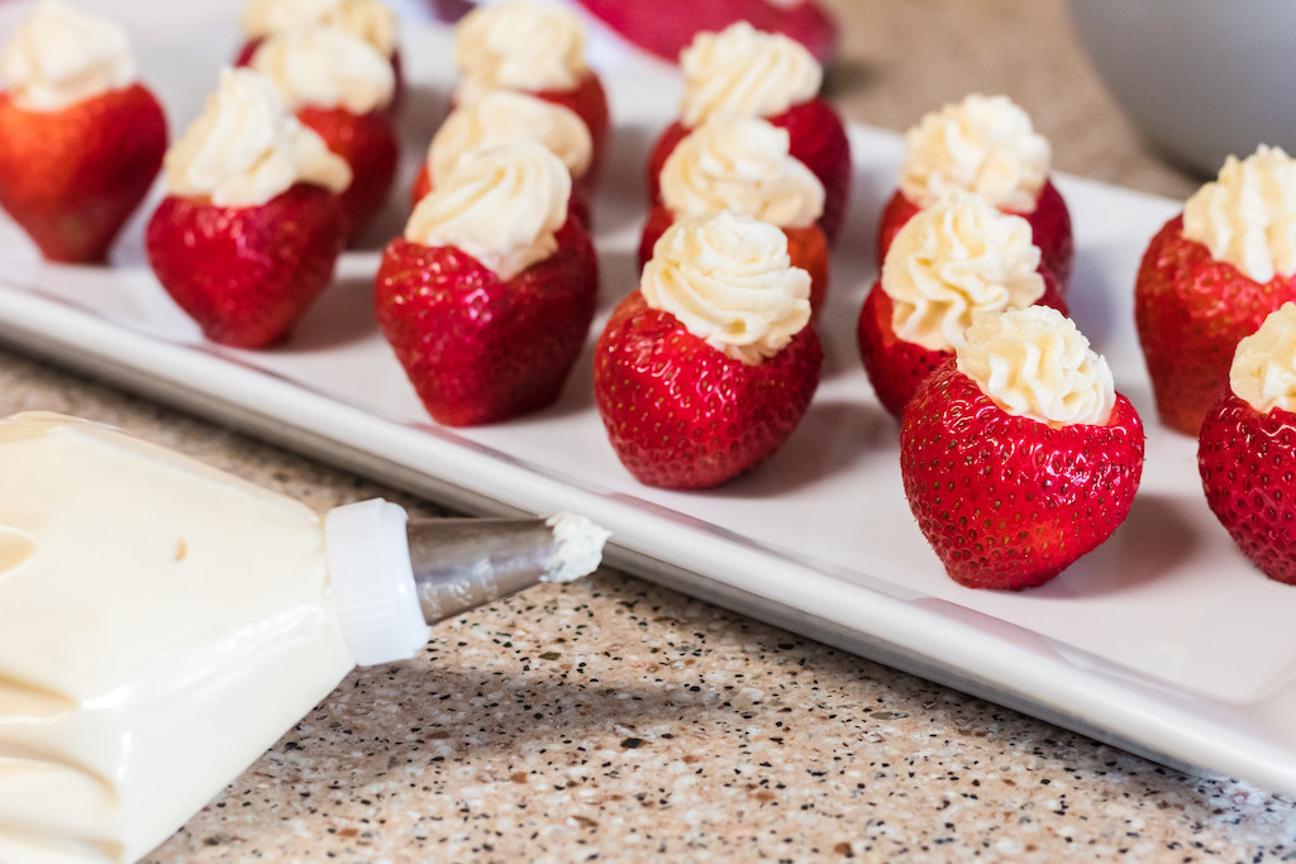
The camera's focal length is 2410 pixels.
The depth of the stuffed strawberry at <491, 286> is 44 cm.
Along the camera's viewing axis, the white cream swirl at <249, 148> is 47 cm out.
The z-distance from the camera to pixel <224, 569> is 35 cm.
The camera sees the red strawberry at <1011, 482> at a depth of 38 cm.
The camera sees the metal piping tip at a depth of 35 cm.
The range from the camera to pixel <670, 486> is 43 cm.
